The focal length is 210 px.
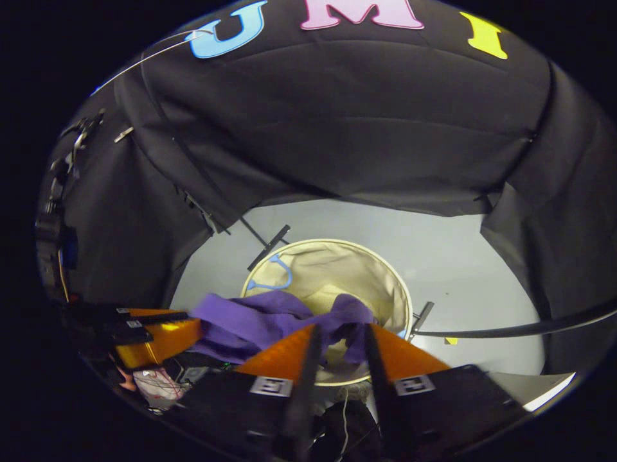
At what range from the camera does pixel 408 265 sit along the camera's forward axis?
0.762 metres

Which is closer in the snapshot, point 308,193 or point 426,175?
point 426,175

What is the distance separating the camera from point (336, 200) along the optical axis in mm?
1025

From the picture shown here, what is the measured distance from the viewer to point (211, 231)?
114.9cm

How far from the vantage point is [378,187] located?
2.775 feet

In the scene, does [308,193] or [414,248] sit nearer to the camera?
[414,248]

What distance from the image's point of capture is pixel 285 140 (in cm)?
71.0

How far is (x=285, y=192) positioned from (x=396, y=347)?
3.116ft

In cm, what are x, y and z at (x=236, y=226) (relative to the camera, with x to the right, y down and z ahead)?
(-40.2, -2.7, 109.1)

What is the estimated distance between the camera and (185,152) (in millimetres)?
778

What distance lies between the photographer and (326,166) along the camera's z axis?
796 millimetres

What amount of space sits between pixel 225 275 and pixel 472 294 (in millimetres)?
1125

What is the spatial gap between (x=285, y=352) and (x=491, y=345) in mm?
865

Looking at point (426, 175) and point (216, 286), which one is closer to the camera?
point (426, 175)

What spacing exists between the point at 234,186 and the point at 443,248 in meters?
1.030

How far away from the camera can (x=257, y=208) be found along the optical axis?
1133 mm

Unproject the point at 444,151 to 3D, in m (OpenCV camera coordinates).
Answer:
(0.497, -0.351, 0.598)

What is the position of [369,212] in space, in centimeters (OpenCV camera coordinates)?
(28.9, -10.0, 94.0)

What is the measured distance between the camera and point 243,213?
1.128m

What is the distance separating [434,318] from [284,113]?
101.6cm

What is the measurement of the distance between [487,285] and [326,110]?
100.5 cm
